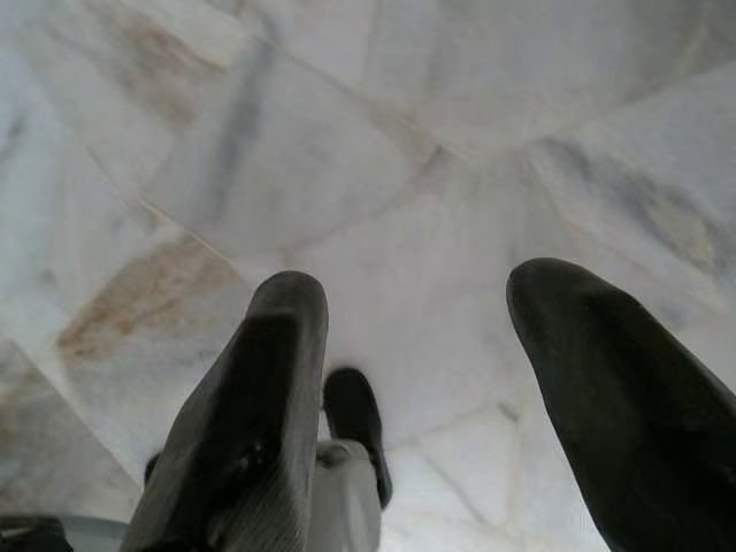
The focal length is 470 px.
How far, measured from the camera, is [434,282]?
651 millimetres

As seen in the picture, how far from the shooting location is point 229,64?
2.310ft

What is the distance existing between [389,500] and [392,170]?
454mm

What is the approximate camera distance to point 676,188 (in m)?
0.641

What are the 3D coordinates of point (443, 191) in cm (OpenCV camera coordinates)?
(10.6, -11.5, 66.1)

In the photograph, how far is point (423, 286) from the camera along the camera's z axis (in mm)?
651

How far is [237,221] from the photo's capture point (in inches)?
26.62

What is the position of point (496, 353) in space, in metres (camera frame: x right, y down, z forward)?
(0.175, 0.111, 0.637)

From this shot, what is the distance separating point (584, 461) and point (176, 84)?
2.571 feet

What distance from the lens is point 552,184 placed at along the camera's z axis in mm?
652

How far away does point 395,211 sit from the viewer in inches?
26.09

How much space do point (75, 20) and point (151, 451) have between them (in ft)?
2.332

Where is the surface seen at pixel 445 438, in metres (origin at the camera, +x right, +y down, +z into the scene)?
(0.105, 0.227, 0.634)

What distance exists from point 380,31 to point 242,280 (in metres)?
0.423

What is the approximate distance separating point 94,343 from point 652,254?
2.628 ft

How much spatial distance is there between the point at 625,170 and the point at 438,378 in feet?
1.283

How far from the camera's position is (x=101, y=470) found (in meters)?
0.658

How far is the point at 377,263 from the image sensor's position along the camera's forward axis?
2.156 ft
